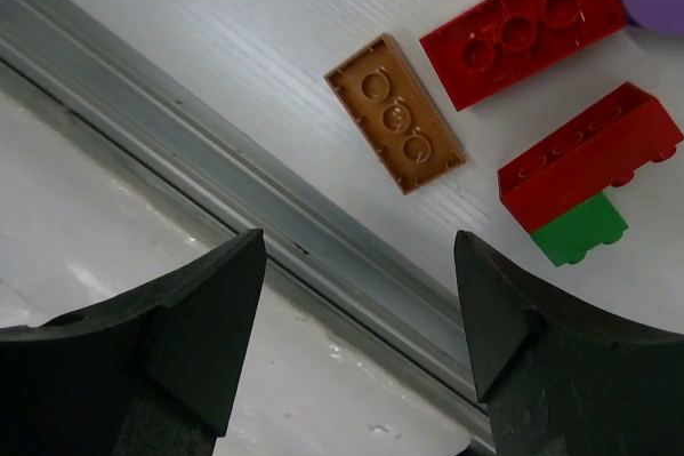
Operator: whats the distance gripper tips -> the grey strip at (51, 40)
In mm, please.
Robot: 203
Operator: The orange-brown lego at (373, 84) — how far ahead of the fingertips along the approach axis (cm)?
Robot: 7.2
